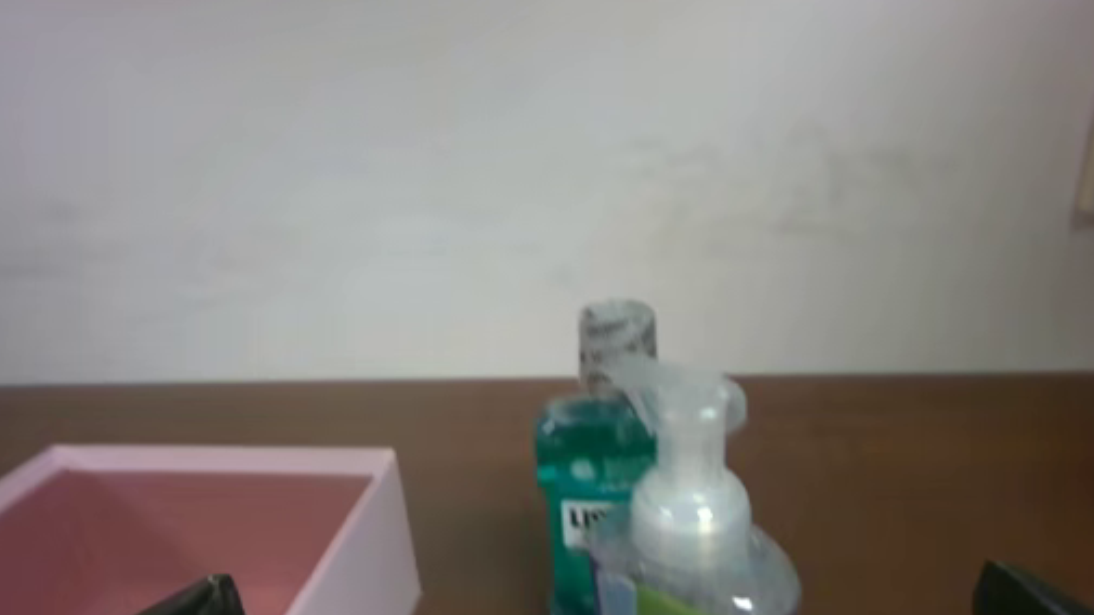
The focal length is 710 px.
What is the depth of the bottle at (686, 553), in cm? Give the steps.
Real size ~ 6.8 cm
Edges: (592, 553), (783, 553)
Size in the image = 783 - 592 = 191 px
Depth = focal length * real size / size in the image = 710 * 6.8 / 191 = 25.3 cm
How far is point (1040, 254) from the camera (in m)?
0.582
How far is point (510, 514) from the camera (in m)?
0.453
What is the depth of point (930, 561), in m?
0.392
